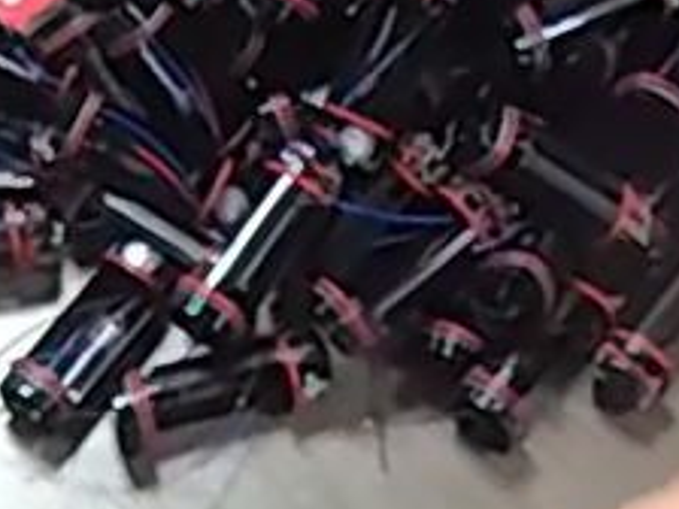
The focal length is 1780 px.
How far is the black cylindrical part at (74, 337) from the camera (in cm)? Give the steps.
Endpoints: (165, 262), (20, 430)
Real size: about 5.0 cm
Apparent size = sqrt((165 - 20)^2 + (430 - 262)^2) = 222 px
Depth = focal length * real size / apparent size = 1780 * 5.0 / 222 = 40.1 cm
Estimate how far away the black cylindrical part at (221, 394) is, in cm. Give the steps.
Endpoints: (119, 451), (324, 344)
Real size: about 5.1 cm
Apparent size = sqrt((324 - 119)^2 + (451 - 344)^2) = 231 px
Depth = focal length * real size / apparent size = 1780 * 5.1 / 231 = 39.3 cm
